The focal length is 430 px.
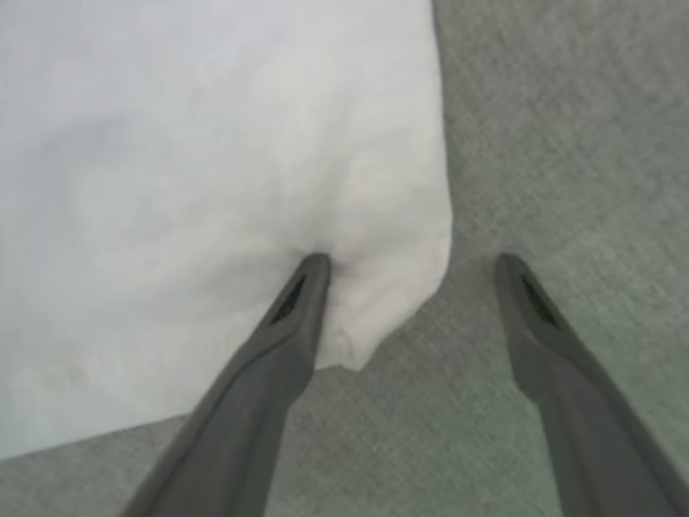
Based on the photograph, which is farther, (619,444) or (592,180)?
(592,180)

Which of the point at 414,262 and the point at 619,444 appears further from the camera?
the point at 414,262

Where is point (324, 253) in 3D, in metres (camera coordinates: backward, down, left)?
(-0.098, -0.001, 0.004)

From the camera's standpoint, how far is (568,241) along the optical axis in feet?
0.272

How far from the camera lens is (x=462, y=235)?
0.280 feet

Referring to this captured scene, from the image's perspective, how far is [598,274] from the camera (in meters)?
0.084

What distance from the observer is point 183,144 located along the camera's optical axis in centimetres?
9.2

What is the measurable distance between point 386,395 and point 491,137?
0.061m

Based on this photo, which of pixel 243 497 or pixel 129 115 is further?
pixel 129 115

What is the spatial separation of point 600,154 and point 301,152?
60 mm

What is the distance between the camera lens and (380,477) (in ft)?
0.353

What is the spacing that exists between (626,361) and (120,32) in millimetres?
125

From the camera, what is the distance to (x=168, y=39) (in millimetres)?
83

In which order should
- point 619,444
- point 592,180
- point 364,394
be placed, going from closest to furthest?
point 619,444 < point 592,180 < point 364,394

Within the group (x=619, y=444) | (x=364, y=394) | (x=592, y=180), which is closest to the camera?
(x=619, y=444)

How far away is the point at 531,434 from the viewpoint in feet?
0.323

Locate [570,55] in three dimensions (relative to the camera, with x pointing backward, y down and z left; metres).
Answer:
(-0.073, -0.038, -0.042)

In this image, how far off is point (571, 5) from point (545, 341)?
62 mm

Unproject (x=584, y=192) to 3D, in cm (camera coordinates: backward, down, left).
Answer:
(-8.0, -1.3, -4.8)

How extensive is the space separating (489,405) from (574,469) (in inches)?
1.39

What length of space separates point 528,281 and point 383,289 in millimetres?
31

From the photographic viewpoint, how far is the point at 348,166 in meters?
0.087

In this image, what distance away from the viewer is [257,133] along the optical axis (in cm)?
8.9
